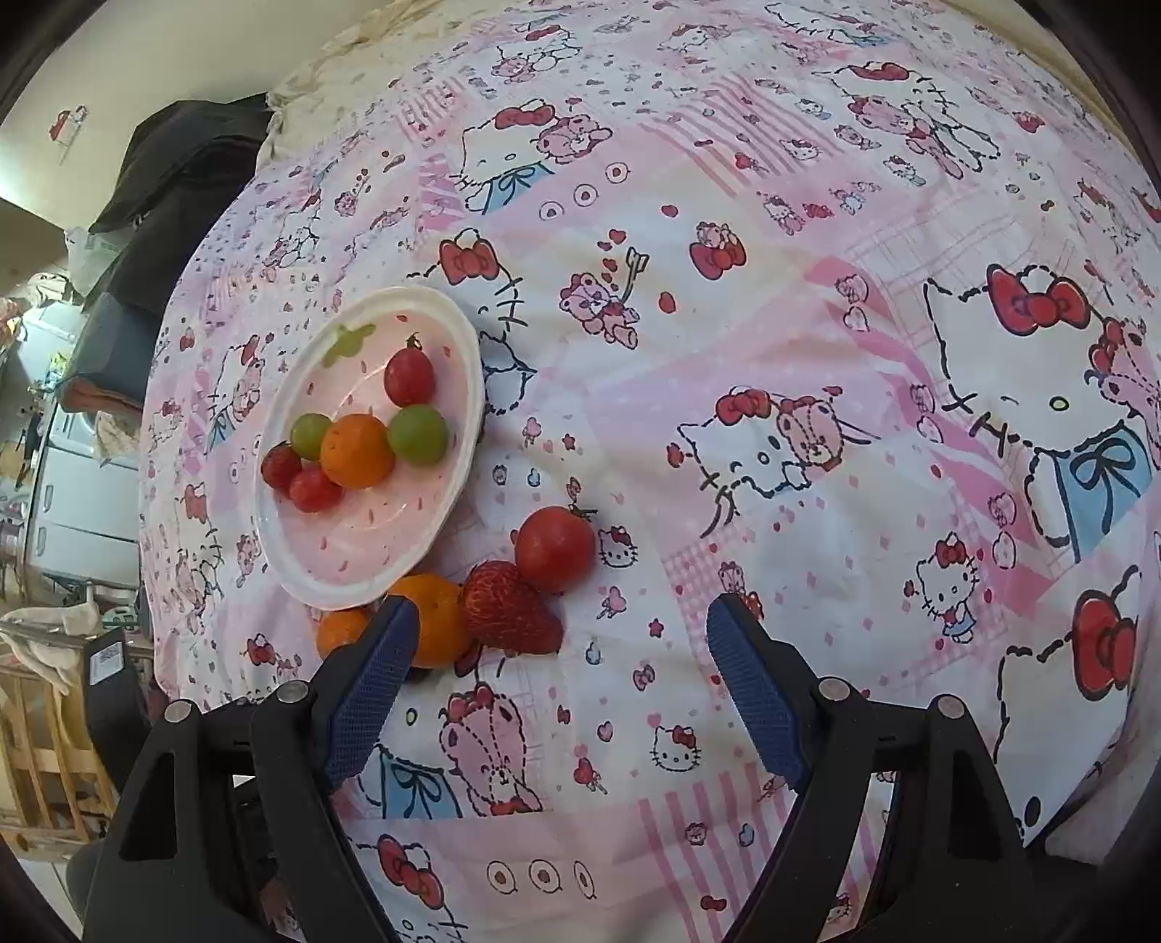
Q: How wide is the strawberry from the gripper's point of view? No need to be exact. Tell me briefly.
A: Probably around 0.04 m.
